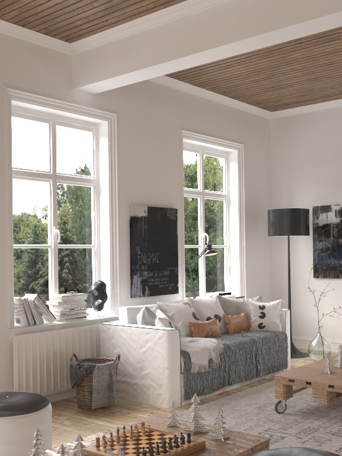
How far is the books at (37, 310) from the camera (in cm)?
488.5
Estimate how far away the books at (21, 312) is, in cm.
477.9
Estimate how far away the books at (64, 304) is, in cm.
517.3
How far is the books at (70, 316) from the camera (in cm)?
517.7
